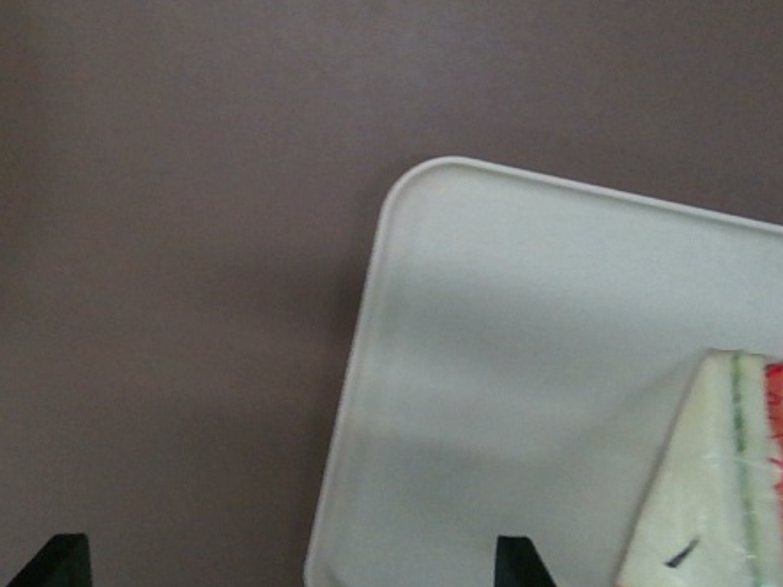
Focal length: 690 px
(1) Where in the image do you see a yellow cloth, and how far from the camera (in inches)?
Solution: Not in frame.
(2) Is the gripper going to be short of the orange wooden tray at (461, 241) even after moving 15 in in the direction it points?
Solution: No orange wooden tray in view.
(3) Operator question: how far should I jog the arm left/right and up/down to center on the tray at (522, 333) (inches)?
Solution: 4.0 to the right, 0.6 up
